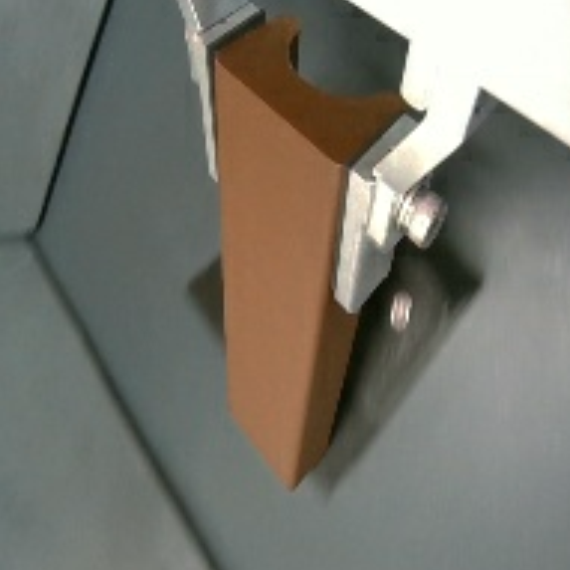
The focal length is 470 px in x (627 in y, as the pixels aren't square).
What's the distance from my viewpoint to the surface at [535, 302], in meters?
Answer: About 0.213m
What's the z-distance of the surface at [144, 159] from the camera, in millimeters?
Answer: About 333mm
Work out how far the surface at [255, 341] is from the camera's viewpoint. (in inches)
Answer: About 7.2in
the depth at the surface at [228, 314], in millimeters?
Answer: About 190mm
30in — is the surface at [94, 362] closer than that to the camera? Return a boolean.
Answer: True
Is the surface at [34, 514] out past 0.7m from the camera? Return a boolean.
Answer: False
